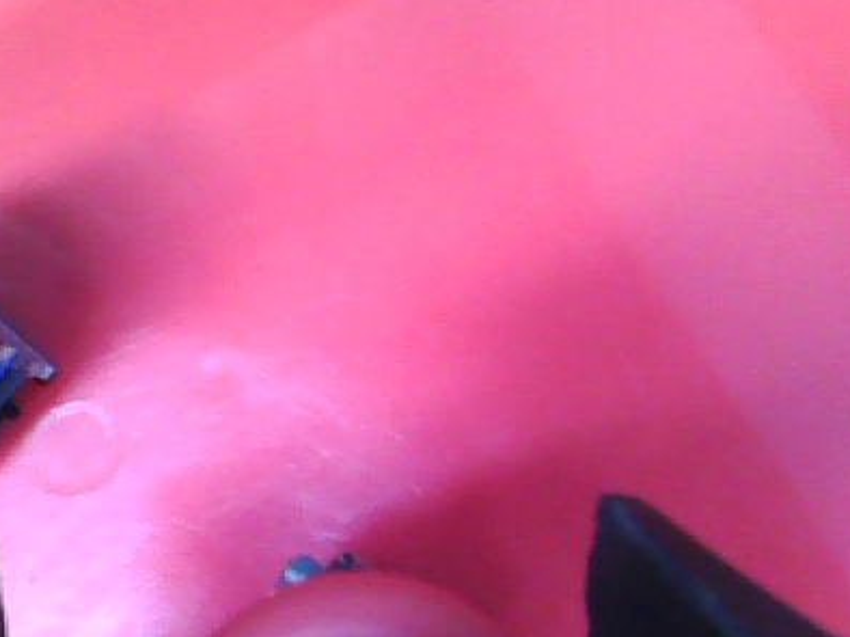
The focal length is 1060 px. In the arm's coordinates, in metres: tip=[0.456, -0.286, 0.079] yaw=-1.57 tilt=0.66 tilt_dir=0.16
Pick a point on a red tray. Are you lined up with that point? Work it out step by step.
Red tray: at (508, 137)
Spot straight below the gripper: (311, 595)
Offset right in the image ≈ 0.029 m
Offset up in the image ≈ 0.075 m
Image right, in the arm's axes = (cos(yaw), sin(yaw)) = (cos(-1.57), sin(-1.57)) = (0.001, -1.000)
Image up, in the arm's axes = (-sin(yaw), cos(yaw)) = (1.000, 0.001)
Move = offset right × image right + offset up × image up = 0.029 × (0.001, -1.000) + 0.075 × (1.000, 0.001) = (0.075, -0.029) m
Goal = tip + move = (0.456, -0.286) + (0.075, -0.029) = (0.531, -0.315) m
Distance to move = √(0.075² + (-0.029)²) = 0.080 m
Lined up (within 0.02 m)? 0.080 ≥ 0.02, so no
